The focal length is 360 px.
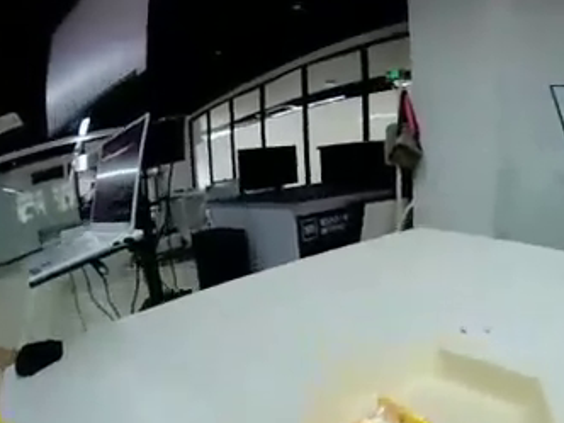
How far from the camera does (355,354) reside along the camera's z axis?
0.389 m

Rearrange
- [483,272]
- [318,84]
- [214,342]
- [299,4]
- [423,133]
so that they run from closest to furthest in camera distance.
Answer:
[214,342], [483,272], [423,133], [299,4], [318,84]

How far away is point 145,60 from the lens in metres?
0.553

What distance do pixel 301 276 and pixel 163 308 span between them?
0.285 m

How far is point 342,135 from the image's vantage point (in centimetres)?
409.4

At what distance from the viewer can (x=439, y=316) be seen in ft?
1.497

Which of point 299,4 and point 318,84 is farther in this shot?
point 318,84

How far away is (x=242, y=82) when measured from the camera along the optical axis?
5.074 m

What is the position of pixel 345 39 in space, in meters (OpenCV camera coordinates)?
(0.566, -1.927, 3.598)

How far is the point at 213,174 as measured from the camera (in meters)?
6.096

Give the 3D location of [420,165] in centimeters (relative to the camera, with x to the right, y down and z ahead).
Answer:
(103.0, -38.2, 258.4)

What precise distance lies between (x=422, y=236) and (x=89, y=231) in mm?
955

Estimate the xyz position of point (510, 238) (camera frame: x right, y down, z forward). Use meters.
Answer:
(0.677, 0.055, 0.913)

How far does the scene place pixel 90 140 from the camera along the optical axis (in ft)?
18.956

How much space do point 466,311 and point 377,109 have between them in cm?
354.0

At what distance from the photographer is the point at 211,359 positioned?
0.425m

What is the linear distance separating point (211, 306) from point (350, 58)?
388.9 cm

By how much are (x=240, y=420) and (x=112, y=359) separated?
0.860 ft

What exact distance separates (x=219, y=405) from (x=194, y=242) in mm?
2542

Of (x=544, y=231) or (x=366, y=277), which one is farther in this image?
(x=544, y=231)

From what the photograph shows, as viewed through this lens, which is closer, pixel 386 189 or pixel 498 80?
pixel 498 80

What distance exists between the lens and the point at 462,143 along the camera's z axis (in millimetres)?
2322

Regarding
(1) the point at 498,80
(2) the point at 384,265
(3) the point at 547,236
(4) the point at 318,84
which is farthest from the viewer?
(4) the point at 318,84
